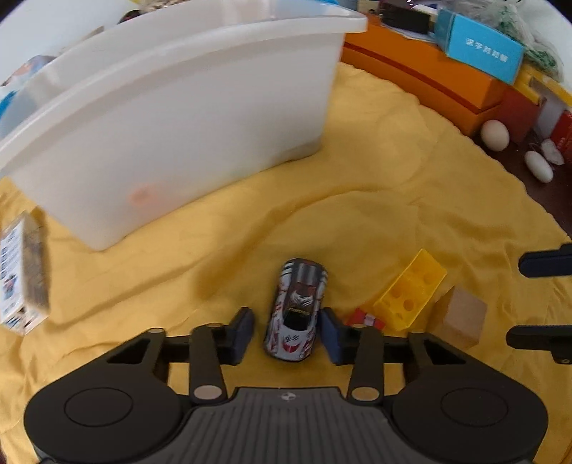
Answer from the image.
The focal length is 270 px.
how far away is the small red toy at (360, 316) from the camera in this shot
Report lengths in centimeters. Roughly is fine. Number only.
15

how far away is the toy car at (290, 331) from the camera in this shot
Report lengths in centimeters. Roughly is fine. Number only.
14

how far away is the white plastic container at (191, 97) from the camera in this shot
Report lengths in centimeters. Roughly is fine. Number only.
13

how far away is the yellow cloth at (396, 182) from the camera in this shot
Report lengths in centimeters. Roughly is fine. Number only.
21

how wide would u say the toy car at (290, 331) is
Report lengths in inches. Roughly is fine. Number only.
1

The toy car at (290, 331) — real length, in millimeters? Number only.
60

